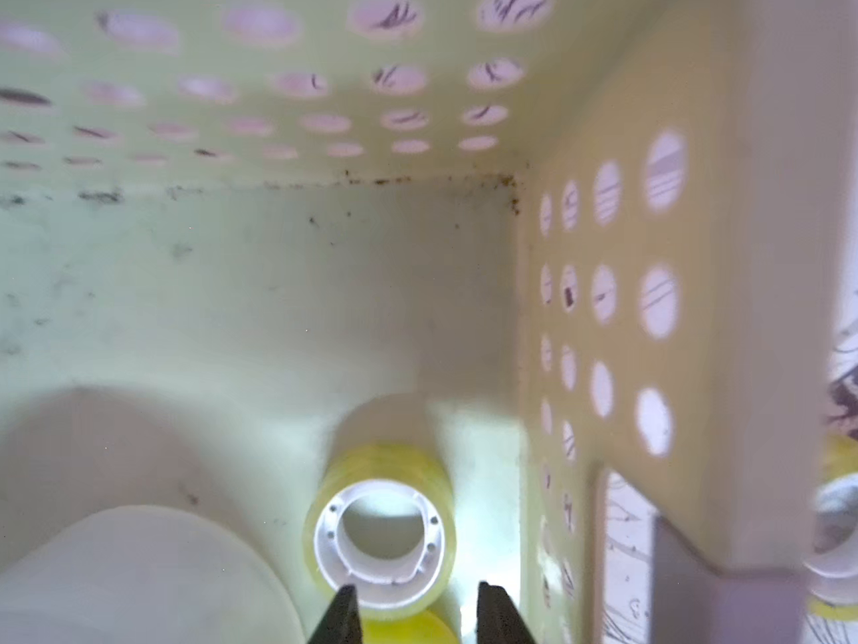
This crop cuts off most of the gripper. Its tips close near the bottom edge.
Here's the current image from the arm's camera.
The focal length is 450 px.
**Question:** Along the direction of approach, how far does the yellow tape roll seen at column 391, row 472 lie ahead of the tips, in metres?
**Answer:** 0.034 metres

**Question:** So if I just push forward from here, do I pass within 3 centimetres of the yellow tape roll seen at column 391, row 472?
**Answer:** yep

